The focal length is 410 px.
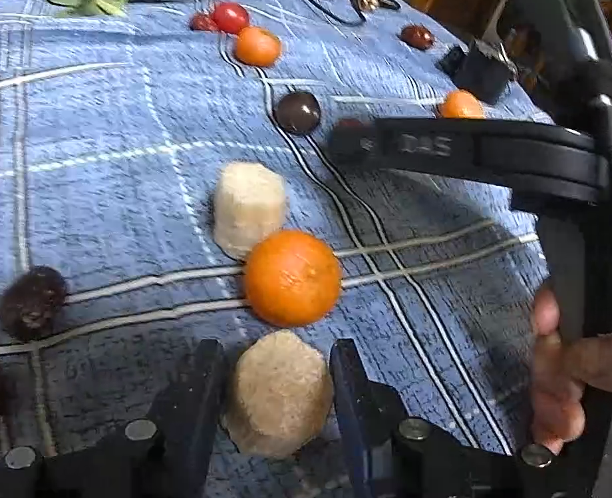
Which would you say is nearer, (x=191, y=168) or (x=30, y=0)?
(x=191, y=168)

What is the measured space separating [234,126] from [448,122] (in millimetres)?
129

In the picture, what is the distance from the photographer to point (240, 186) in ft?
0.462

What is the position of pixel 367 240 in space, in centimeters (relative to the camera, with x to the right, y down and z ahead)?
(2.9, -0.4, 19.0)

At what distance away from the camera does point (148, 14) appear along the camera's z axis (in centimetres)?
26.8

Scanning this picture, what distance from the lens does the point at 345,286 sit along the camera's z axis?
0.551 ft

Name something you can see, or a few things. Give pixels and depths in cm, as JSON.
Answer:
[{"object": "pale beige chunk", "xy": [278, 403], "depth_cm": 10.4}]

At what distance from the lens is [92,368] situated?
0.110m

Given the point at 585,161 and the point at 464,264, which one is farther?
the point at 464,264

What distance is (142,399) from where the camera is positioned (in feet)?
0.363

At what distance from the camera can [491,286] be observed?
19.7cm

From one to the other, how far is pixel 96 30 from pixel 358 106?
189 millimetres

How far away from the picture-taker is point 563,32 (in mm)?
97

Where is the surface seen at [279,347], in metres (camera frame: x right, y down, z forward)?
(-0.007, 0.028, 0.113)

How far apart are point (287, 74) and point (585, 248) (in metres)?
0.226

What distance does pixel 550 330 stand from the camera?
13.3 cm

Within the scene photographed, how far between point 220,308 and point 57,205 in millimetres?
79

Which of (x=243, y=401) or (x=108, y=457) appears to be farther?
(x=243, y=401)
